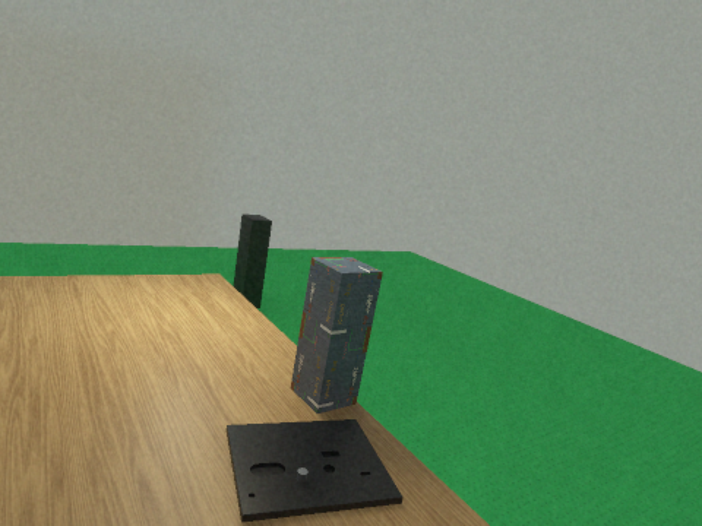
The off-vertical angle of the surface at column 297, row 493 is 90°.
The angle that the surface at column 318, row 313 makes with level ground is 90°.
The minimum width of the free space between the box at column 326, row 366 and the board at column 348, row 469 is 3.0 centimeters.
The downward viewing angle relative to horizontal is 14°.
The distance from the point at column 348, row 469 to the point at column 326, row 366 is 15.6 centimeters.
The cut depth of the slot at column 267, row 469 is 0.6 centimeters.
